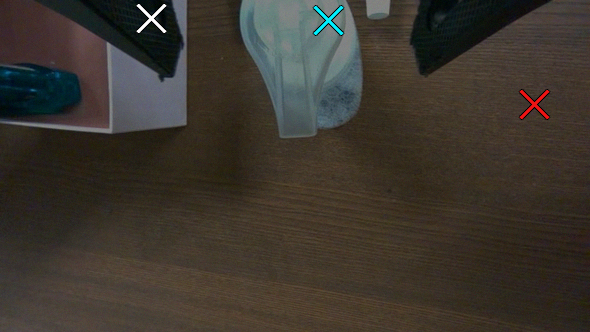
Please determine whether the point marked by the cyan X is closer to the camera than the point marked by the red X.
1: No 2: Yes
2
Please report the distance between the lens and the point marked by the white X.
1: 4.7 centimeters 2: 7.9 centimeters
2
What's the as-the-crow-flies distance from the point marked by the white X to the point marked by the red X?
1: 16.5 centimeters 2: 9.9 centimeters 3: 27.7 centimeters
3
